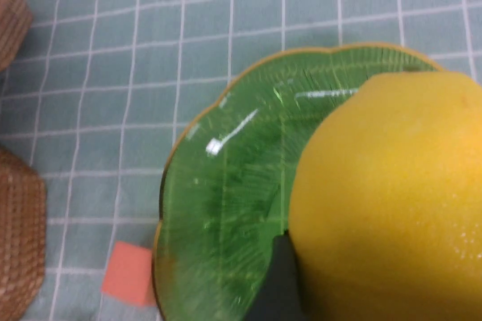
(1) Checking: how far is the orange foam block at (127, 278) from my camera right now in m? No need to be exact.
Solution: 0.29 meters.
